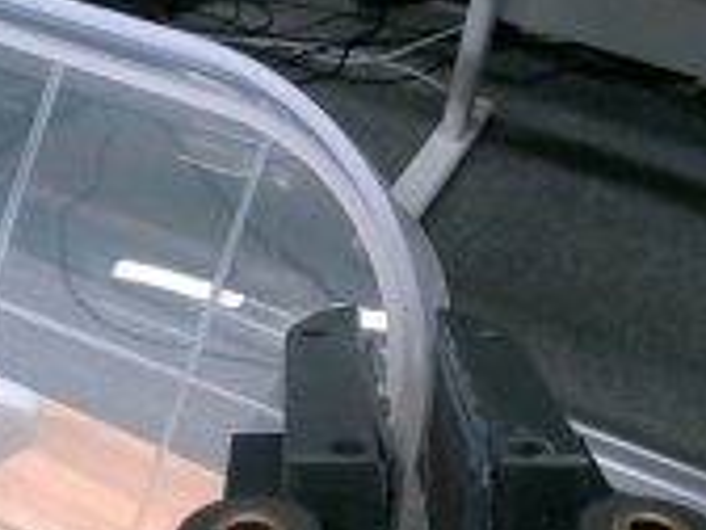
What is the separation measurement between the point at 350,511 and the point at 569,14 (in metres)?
1.490

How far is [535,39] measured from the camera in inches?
76.18

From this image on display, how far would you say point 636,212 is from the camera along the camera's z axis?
159.3 centimetres

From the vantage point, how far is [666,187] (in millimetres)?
1655

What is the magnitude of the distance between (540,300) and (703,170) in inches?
20.25

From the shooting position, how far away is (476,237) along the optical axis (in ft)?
4.903

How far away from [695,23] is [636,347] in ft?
1.630

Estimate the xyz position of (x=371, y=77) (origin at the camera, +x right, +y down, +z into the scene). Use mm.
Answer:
(34, -356, 1784)

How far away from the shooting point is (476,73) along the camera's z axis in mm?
1546

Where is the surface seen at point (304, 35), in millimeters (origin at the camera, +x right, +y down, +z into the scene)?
(-99, -456, 1859)

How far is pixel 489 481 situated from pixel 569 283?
1.406 m

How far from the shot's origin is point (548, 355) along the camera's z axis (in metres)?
1.330

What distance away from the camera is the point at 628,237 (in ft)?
5.057

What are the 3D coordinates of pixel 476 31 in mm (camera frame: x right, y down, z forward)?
(196, -370, 1489)

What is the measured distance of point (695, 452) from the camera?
4.066ft

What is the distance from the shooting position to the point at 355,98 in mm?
1727
